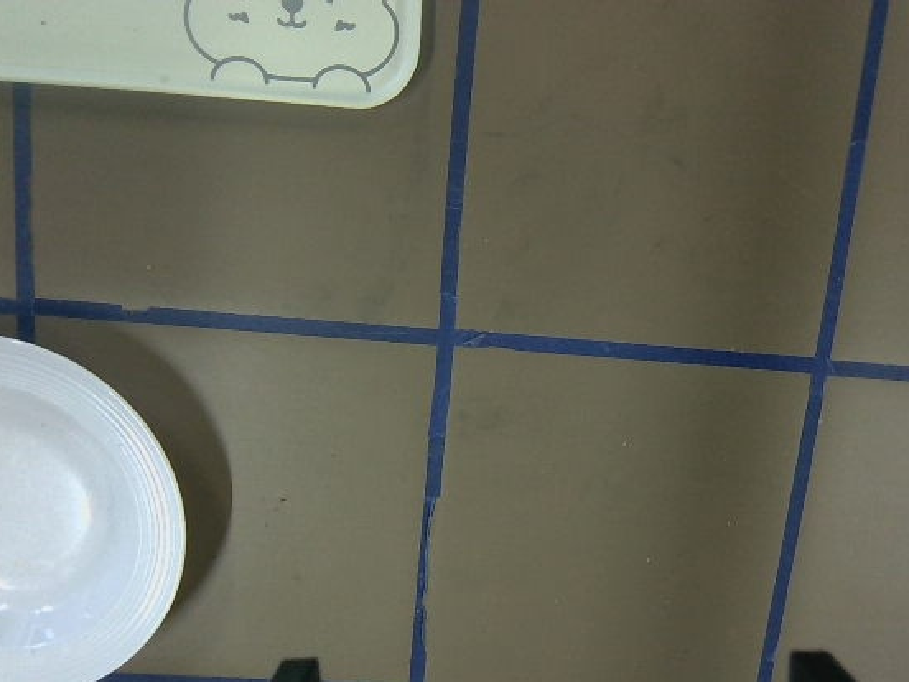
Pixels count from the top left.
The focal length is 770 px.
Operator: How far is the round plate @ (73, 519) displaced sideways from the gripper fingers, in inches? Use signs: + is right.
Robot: -10.7
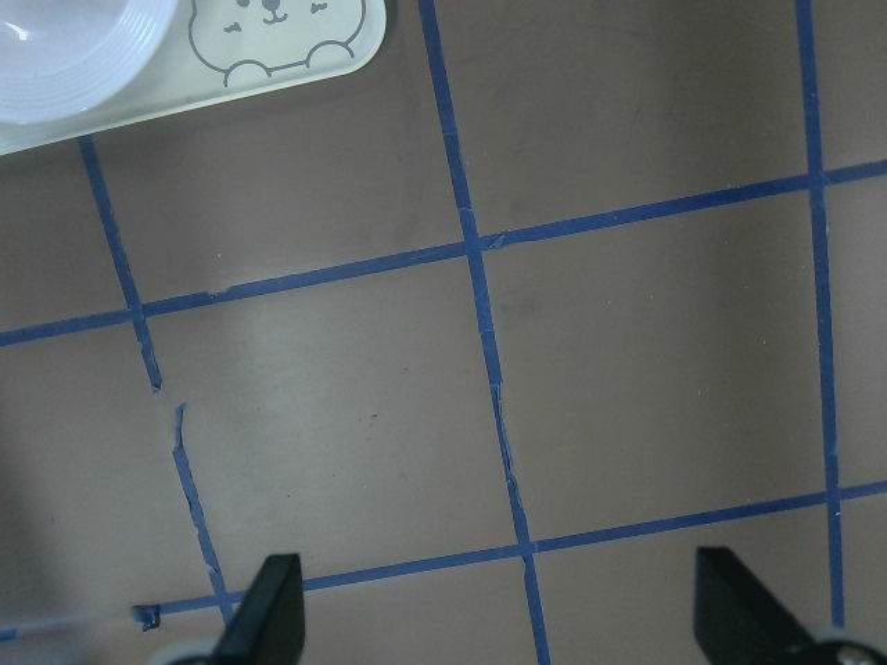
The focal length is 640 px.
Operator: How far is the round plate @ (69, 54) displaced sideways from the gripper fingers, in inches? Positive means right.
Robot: -10.2
